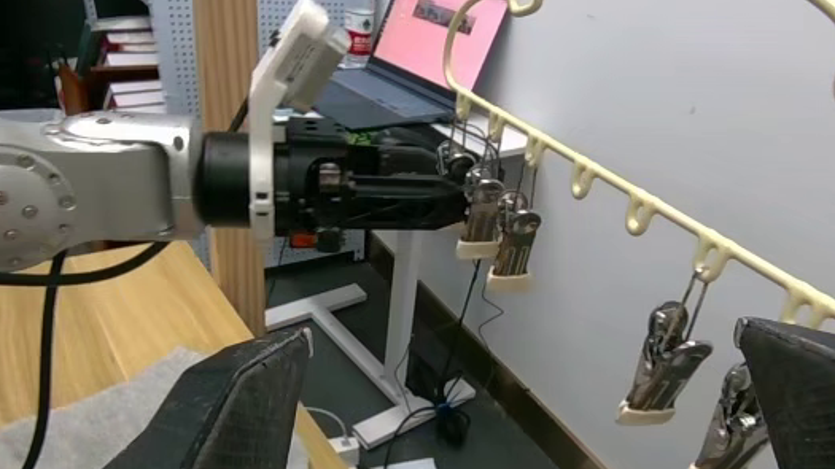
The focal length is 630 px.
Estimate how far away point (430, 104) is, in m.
1.179
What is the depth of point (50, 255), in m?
0.262
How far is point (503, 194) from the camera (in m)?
0.284
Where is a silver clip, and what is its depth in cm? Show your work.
Position in the image: (671, 358)
Opposite edges: (645, 341), (704, 360)
Apparent size = √((704 − 645)² + (360 − 341)²) = 62 px
Physical size ≈ 2.0 cm
Distance from the camera = focal length × physical size ÷ apparent size = 630 × 2.0 ÷ 62 = 20.3 cm
